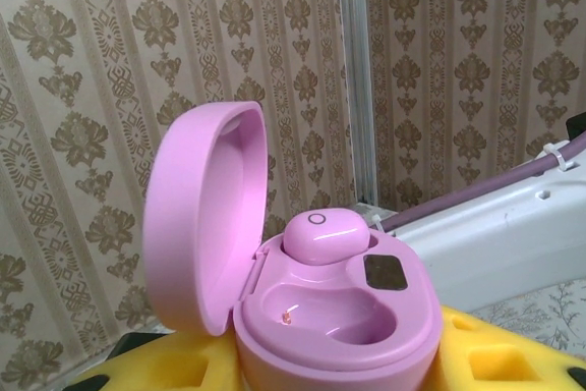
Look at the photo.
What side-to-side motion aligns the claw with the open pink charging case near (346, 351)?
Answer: 0.1 cm to the right
